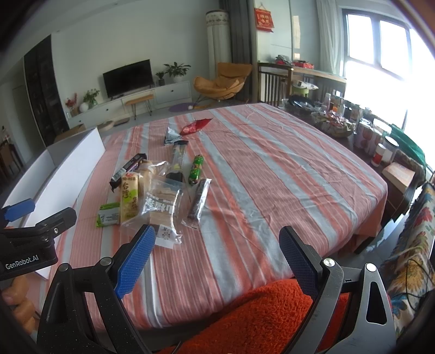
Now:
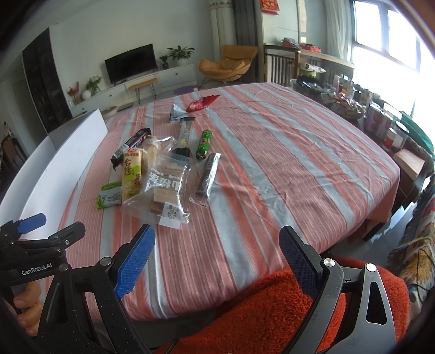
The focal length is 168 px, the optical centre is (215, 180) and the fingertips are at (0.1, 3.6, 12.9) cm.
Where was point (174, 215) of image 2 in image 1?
[168, 236]
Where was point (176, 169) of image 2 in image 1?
[170, 194]
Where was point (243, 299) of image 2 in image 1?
[229, 310]
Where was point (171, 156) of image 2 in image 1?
[165, 181]
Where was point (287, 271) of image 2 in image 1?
[268, 287]
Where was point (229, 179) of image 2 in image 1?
[218, 204]
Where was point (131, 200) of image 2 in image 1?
[129, 222]
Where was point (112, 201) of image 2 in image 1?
[110, 220]
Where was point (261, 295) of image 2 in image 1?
[244, 307]
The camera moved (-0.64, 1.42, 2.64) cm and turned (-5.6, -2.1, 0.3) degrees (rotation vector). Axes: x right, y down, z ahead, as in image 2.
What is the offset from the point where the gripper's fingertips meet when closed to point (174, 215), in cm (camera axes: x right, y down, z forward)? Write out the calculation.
Match in image 1: (168, 236)
Lens distortion: small
Corrected for the turn = (168, 236) rotated by (5.6, 2.1, -0.3) degrees = (176, 218)
Disparity in y = 218 − 215 = 3 px, too small to triangulate
Depth by eye ≈ 22.5 cm
Right of the camera ≈ -5.6 cm
Down from the camera ≈ 4.9 cm
From the fingertips = (right, down, depth) − fingertips = (-5.6, 4.9, 22.5) − (0.1, 3.6, 12.9) = (-5.7, 1.3, 9.6) cm
Would the fingertips close on that exact spot? no
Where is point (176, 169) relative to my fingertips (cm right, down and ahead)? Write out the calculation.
Match in image 1: (170, 194)
Lens distortion: small
Corrected for the turn = (170, 194) rotated by (5.6, 2.1, -0.3) degrees = (177, 178)
Disparity in y = 178 − 169 = 9 px, too small to triangulate
Depth by eye ≈ 27.2 cm
Right of the camera = (x − centre x) × depth ÷ focal length = (176 − 215) × 27.2 ÷ 168 = -6.3 cm
Down from the camera = (y − centre y) × depth ÷ focal length = (169 − 180) × 27.2 ÷ 168 = -1.8 cm
From the fingertips = (right, down, depth) − fingertips = (-6.3, -1.8, 27.2) − (0.1, 3.6, 12.9) = (-6.4, -5.4, 14.3) cm
Would the fingertips close on that exact spot? no
